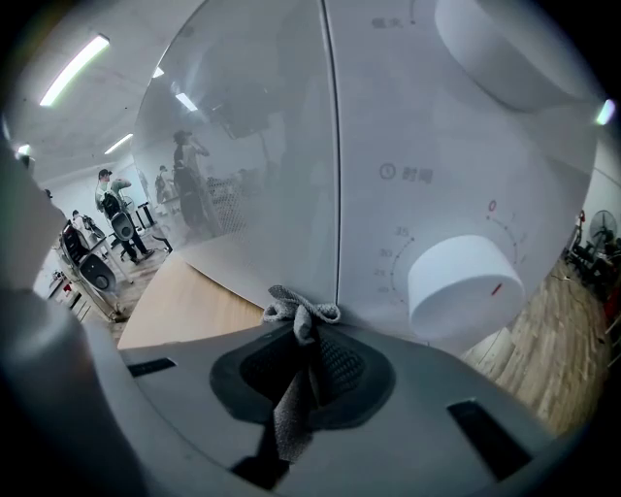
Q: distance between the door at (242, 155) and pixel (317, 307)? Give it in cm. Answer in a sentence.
The door at (242, 155) and pixel (317, 307) are 11.5cm apart.
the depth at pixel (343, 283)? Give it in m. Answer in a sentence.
The estimated depth of pixel (343, 283) from the camera is 0.094m.
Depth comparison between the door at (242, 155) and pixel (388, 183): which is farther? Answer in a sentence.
Comparing how far the door at (242, 155) and pixel (388, 183) are from the camera, the farther is the door at (242, 155).
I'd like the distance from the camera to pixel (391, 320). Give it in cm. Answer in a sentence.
Along the camera's viewing axis, pixel (391, 320) is 9.2cm out.
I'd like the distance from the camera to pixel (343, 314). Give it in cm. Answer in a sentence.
Pixel (343, 314) is at a depth of 10.5cm.
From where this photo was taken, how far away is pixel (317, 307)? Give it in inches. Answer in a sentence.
From the lens, pixel (317, 307) is about 4.1in away.
